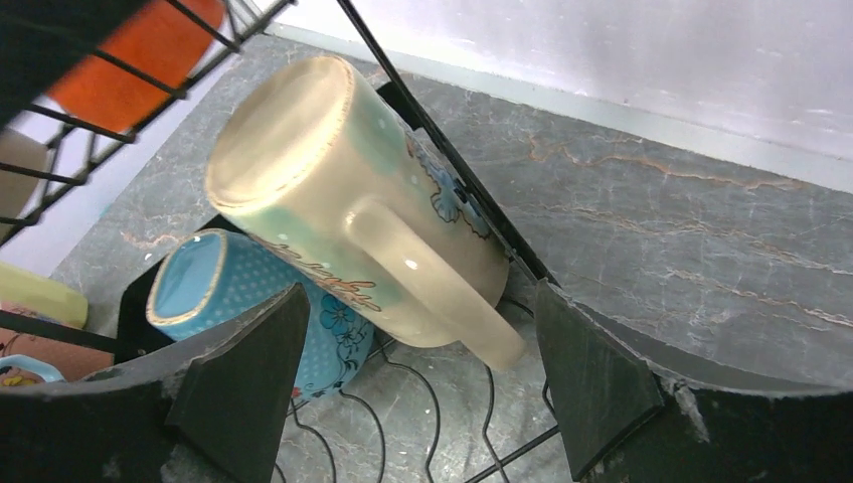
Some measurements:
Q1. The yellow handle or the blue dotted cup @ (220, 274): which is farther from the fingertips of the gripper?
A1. the blue dotted cup

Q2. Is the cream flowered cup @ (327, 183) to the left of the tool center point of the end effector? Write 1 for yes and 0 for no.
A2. 1

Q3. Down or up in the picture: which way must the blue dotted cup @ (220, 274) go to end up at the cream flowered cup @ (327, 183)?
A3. up

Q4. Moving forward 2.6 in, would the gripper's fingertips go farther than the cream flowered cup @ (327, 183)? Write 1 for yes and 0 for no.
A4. 1

